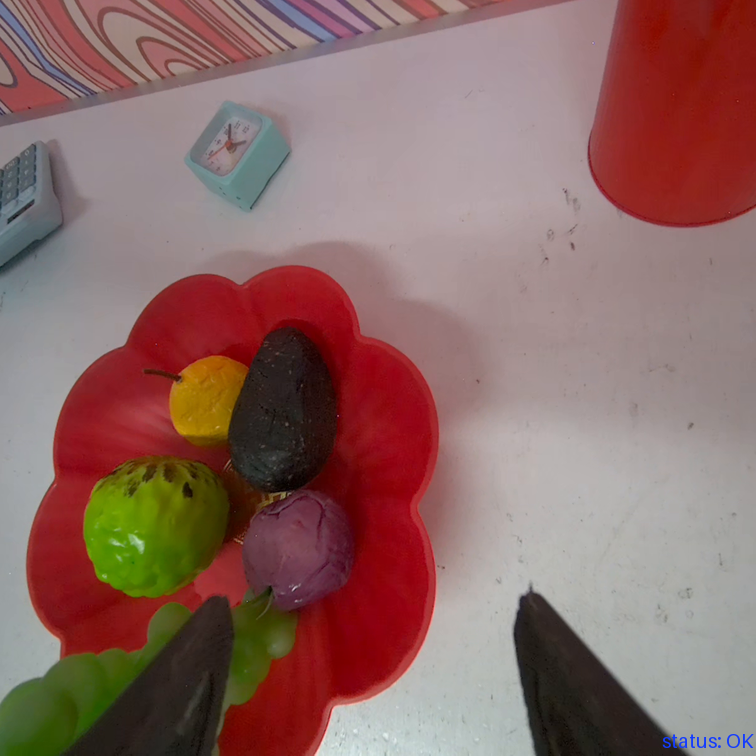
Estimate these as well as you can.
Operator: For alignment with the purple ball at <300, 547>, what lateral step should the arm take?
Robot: Left 3.4cm
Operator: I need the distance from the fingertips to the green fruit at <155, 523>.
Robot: Approx. 16.4cm
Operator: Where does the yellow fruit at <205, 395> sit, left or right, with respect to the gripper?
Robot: Left
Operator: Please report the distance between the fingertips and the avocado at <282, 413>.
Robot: Approx. 14.0cm
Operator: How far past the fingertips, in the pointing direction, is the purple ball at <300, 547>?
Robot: Approx. 8.6cm
